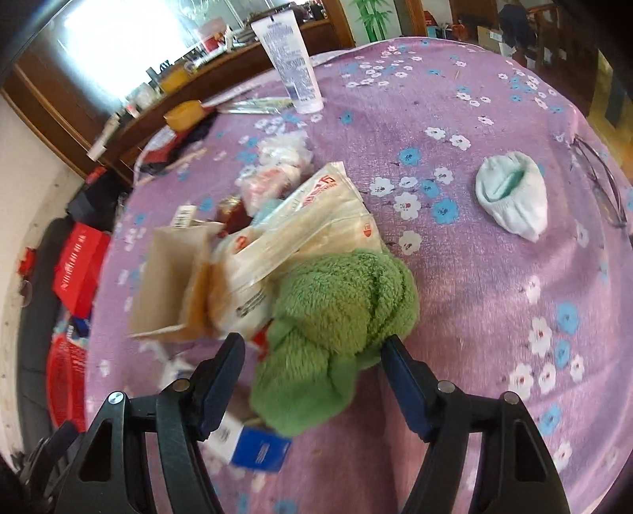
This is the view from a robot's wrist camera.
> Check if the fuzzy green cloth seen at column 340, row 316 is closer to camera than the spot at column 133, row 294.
yes
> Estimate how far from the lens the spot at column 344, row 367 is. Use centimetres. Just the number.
10.2
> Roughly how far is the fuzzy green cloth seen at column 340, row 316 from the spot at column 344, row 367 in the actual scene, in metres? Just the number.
0.024
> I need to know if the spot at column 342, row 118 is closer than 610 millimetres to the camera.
yes
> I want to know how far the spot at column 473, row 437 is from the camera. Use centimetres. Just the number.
10.1
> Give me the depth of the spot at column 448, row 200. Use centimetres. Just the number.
17.3
